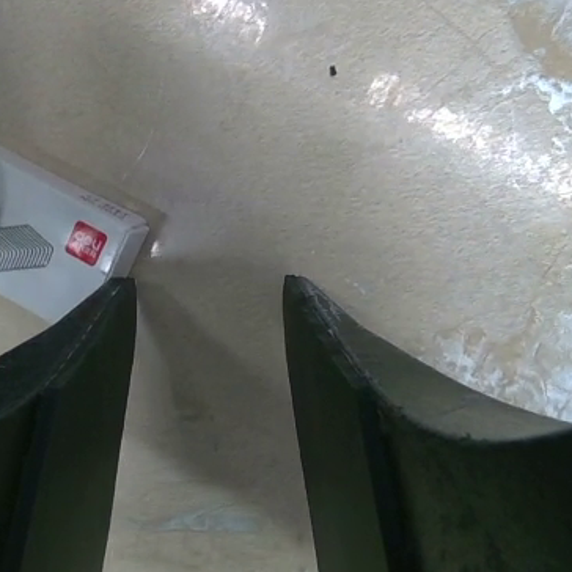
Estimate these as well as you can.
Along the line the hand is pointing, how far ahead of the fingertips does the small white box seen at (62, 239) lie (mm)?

Still 8 mm.

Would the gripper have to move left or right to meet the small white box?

I'm going with left.

